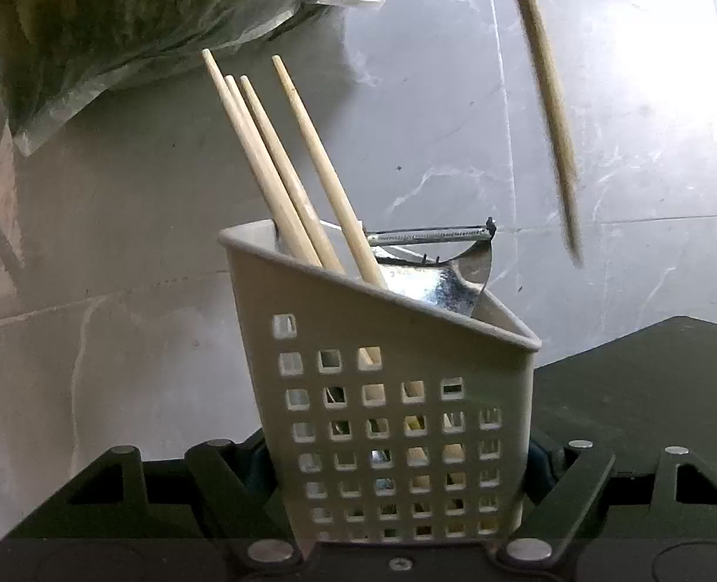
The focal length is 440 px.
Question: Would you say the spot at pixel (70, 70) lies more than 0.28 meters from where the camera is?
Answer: no

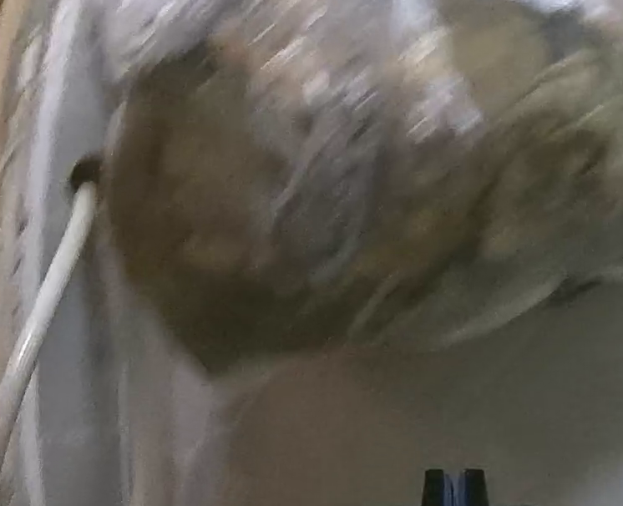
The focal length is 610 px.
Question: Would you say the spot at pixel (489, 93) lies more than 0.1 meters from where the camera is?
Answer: yes

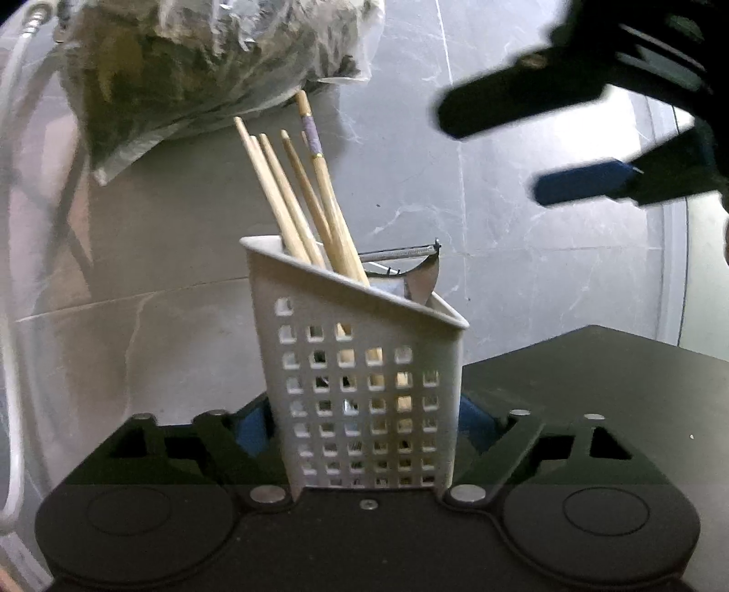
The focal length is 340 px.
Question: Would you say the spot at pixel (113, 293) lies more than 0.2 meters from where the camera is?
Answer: yes

